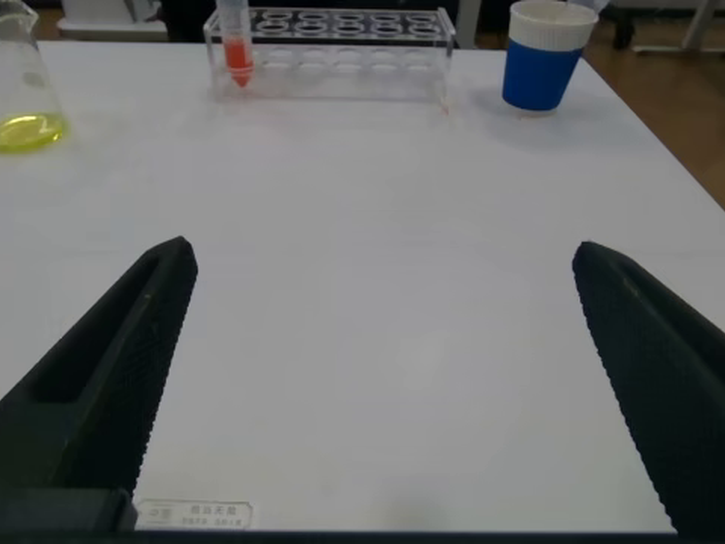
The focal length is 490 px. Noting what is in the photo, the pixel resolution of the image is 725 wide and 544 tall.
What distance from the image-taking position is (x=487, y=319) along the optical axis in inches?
11.86

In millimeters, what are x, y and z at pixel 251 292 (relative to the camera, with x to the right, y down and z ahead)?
(-71, 13, 310)

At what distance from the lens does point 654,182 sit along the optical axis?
418 millimetres

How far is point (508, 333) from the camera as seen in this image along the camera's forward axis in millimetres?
294

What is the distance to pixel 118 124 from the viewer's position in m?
0.464

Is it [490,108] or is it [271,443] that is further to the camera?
[490,108]

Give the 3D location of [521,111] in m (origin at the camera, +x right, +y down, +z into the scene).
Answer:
(0.163, -0.165, 0.509)

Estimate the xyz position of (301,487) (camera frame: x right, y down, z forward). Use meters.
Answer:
(-0.028, 0.099, 0.223)

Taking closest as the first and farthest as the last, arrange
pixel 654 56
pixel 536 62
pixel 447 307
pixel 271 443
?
pixel 271 443 < pixel 447 307 < pixel 536 62 < pixel 654 56

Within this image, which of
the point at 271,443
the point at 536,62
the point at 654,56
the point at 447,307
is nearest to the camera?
the point at 271,443

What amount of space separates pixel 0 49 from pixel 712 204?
1.888 ft

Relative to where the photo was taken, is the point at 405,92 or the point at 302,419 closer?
the point at 302,419

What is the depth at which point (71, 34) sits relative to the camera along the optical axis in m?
1.966

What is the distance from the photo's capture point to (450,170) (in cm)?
42.3

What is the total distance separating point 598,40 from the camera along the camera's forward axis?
282.9 cm

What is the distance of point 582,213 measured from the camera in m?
0.383

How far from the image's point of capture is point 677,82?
241.8 centimetres

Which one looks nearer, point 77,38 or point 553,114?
point 553,114

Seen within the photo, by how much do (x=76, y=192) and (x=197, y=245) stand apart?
0.126m

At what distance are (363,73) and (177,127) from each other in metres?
0.207

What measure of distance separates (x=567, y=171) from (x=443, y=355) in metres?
0.237

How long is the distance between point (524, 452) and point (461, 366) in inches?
2.19

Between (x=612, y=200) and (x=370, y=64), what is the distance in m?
0.292
